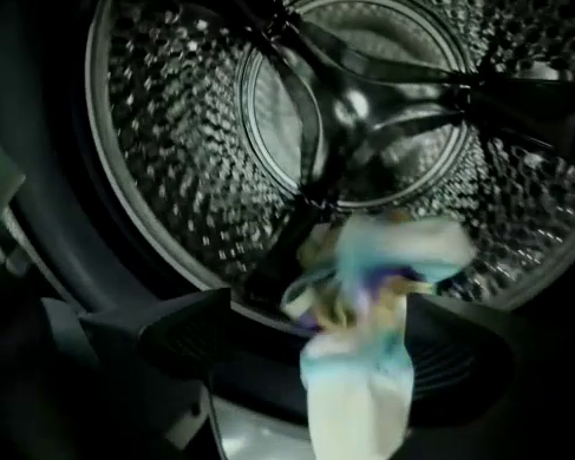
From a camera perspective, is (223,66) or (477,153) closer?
(477,153)

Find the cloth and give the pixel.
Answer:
(354, 412)

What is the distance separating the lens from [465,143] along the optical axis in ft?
0.709

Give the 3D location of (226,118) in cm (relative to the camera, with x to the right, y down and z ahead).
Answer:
(-13.8, -23.1, 33.4)

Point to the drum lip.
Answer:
(122, 196)

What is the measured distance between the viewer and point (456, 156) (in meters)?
0.246

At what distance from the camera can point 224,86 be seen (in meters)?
0.292

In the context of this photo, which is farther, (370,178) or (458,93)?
(370,178)

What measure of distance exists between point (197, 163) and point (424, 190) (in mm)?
481

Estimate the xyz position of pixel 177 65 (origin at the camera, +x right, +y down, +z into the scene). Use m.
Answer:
(-0.176, -0.232, 0.184)

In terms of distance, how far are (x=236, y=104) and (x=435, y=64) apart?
0.416 meters

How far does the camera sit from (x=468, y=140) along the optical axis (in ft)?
0.687

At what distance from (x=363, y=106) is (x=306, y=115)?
12.0cm

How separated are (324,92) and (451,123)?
0.271 m

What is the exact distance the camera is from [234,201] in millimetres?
355

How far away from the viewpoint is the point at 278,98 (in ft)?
1.096

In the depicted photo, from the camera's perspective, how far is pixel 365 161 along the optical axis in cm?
34.7

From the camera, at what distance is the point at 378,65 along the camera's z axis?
8.28 inches
